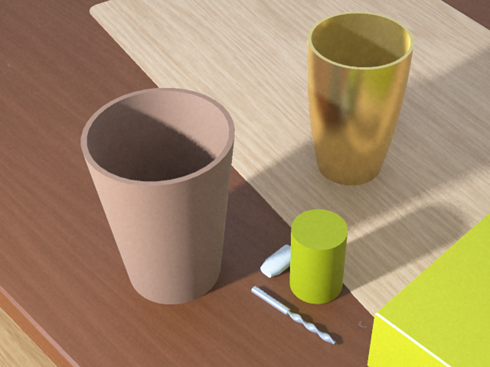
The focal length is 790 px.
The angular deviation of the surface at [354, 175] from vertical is 11 deg.
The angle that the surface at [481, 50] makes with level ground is 0 deg.
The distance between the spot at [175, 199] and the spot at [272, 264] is 105 millimetres.
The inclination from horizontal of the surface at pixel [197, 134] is 83 deg.
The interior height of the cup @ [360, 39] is 97 millimetres.
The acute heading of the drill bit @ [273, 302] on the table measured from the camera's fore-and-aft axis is 48 deg.
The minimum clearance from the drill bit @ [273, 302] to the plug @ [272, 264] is 11 millimetres.
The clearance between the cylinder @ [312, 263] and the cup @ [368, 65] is 65 millimetres.
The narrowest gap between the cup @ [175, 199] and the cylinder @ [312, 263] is 37 millimetres.
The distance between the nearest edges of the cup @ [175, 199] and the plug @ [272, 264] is 24 millimetres.
